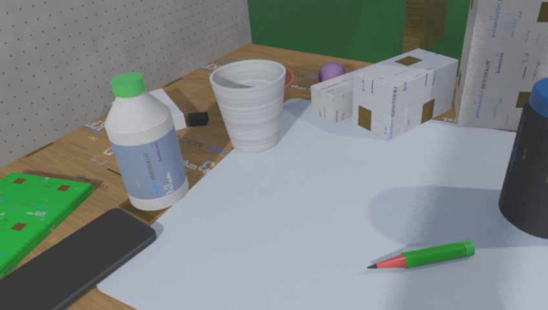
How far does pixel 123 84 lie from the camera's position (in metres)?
0.390

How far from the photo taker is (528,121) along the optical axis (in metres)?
0.337

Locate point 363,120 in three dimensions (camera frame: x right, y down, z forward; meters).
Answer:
(0.115, -0.044, 0.548)

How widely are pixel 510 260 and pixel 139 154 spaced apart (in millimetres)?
343

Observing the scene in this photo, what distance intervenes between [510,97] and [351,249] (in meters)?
0.284

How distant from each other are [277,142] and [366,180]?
0.130 metres

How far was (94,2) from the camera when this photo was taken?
0.597m

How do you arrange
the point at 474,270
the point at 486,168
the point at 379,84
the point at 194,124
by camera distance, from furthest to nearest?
the point at 194,124
the point at 379,84
the point at 486,168
the point at 474,270

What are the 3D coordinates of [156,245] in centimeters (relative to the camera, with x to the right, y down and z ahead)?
(-11.2, 8.6, 40.5)

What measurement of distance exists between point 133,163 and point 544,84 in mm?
367

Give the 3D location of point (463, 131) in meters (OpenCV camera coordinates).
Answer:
(0.235, -0.029, 0.527)

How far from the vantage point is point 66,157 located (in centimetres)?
56.0

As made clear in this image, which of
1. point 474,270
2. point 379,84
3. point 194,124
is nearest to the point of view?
point 474,270

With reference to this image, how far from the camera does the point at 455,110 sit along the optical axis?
0.565 meters

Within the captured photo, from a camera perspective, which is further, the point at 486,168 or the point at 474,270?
the point at 486,168

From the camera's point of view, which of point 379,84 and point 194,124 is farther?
point 194,124

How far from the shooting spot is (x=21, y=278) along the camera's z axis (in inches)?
14.66

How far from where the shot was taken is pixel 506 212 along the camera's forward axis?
38.3cm

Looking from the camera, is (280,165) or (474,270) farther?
(280,165)

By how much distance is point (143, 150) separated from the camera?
1.342 feet

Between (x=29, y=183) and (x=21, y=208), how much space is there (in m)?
0.050

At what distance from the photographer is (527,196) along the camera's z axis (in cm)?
35.6

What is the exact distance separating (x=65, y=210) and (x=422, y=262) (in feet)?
1.179
